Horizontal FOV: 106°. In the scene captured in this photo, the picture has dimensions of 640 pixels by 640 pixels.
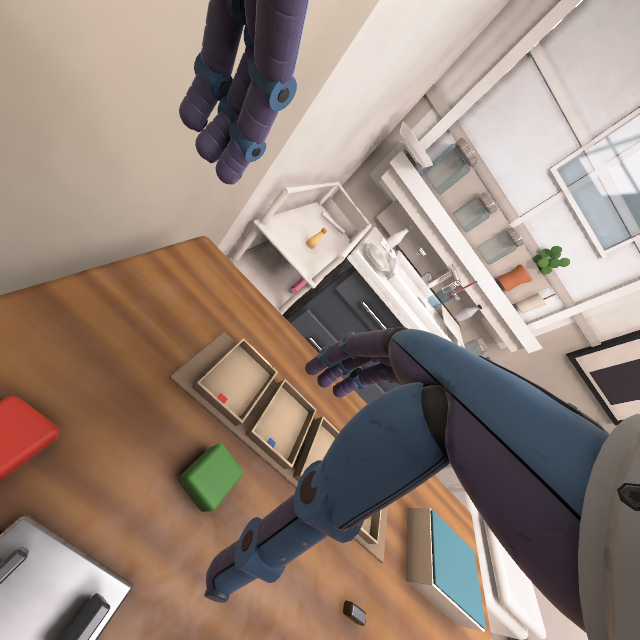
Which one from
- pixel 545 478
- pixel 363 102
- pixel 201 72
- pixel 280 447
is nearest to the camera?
pixel 545 478

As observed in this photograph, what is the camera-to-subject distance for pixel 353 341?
170 millimetres

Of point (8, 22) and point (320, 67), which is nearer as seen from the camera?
point (8, 22)

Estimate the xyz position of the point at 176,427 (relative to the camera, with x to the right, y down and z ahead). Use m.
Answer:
(-0.160, 0.120, 0.265)

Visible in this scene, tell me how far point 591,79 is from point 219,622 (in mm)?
2117

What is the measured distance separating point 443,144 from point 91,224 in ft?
5.584

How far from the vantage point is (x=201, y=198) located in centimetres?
51.7

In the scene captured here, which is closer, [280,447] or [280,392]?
[280,447]

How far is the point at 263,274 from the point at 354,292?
1.498 ft

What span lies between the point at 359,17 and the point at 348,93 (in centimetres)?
23.4

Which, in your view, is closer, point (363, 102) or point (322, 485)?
point (322, 485)

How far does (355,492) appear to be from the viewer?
80mm

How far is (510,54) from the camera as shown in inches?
43.95

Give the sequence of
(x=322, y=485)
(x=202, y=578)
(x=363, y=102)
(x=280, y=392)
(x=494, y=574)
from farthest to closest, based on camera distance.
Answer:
1. (x=494, y=574)
2. (x=363, y=102)
3. (x=280, y=392)
4. (x=202, y=578)
5. (x=322, y=485)

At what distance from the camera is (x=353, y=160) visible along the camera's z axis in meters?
1.313

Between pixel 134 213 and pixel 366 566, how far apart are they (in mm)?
660

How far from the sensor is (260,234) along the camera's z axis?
1.128 meters

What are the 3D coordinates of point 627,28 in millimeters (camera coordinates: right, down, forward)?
(1295, -1228, 1002)

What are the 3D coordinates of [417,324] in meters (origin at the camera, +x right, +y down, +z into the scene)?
(0.473, 0.022, 1.155)

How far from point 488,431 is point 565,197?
1.945 meters

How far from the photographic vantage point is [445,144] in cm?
136.9

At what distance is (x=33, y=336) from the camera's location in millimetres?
224

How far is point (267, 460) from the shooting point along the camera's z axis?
1.020 feet
